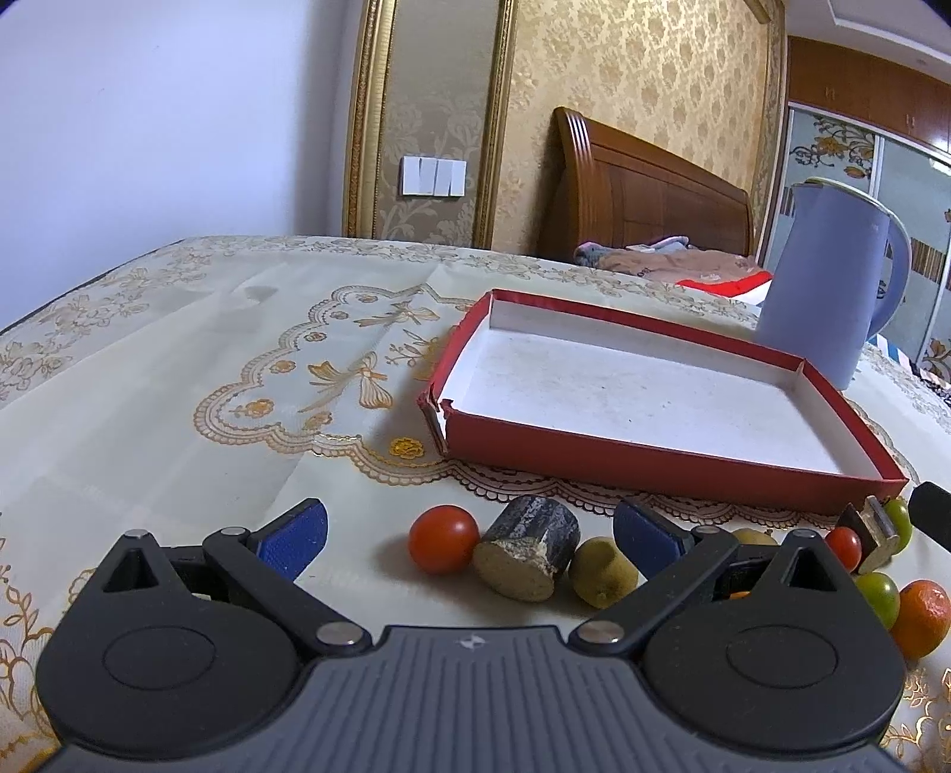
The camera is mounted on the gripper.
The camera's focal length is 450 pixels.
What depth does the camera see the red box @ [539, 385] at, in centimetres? 30.4 cm.
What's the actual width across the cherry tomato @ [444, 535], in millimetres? 25 mm.
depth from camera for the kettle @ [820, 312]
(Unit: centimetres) 37.7 cm.
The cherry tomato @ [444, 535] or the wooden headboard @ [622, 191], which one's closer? The cherry tomato.
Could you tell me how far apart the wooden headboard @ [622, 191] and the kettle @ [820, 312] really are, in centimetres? 108.2 cm.
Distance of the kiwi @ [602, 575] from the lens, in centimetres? 15.0 cm.
